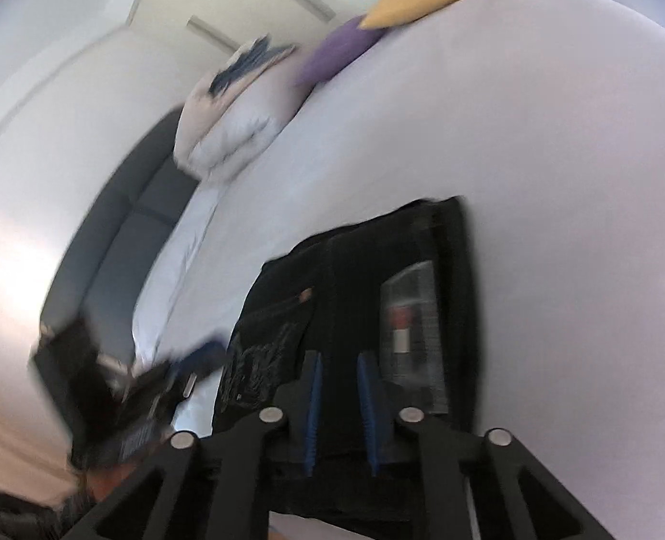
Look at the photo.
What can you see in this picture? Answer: I can see a dark folded garment lying on a bed with a white cover, with bundled bedding and purple and yellow cushions further back and my gripper's fingers in front.
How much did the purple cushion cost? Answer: I can't tell what the purple cushion cost from a photo.
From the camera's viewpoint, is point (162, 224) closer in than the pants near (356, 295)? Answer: no
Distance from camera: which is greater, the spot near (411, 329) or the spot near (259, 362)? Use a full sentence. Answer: Comparing the spot near (411, 329) with the spot near (259, 362), the object at greater depth is the spot near (259, 362).
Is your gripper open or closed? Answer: My gripper is open, with a gap between its two fingers.
